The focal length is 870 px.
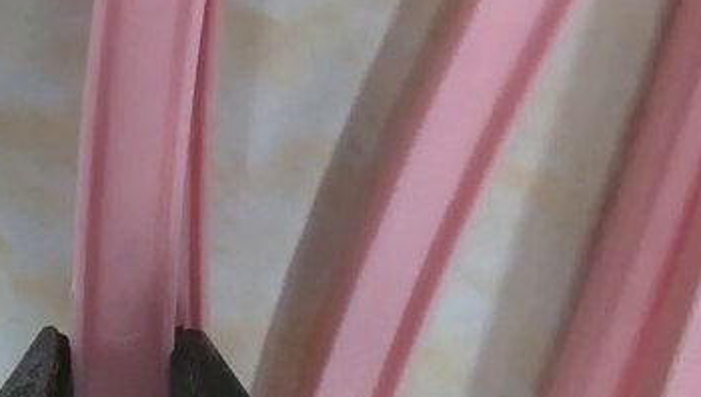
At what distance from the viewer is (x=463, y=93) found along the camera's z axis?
160 millimetres

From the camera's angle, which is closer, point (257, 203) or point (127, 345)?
point (127, 345)

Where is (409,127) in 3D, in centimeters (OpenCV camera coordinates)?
(0.9, -1.3, 16.0)

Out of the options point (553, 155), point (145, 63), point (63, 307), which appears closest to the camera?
point (145, 63)

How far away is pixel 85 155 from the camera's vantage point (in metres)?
0.13

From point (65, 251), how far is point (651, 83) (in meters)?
0.11

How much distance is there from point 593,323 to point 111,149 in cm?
10.0

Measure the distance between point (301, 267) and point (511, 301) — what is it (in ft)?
0.14

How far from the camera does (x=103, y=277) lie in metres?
0.13

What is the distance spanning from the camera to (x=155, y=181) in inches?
5.17

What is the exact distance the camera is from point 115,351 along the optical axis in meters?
0.13

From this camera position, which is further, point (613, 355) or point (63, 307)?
point (613, 355)

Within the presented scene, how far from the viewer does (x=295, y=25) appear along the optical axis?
0.494ft

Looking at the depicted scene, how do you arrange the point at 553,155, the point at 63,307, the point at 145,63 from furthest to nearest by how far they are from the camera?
the point at 553,155, the point at 63,307, the point at 145,63

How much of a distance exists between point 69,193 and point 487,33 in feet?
0.25

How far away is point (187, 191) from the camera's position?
14.5 cm

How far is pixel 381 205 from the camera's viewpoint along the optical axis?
16.1cm

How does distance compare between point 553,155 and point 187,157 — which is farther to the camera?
point 553,155

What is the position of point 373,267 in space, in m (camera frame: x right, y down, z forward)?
(0.003, 0.013, 0.162)

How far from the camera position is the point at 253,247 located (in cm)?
15.6

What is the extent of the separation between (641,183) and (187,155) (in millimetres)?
88

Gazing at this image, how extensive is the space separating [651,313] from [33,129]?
0.12 meters

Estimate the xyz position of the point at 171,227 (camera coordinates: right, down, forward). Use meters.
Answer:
(-0.028, 0.005, 0.133)
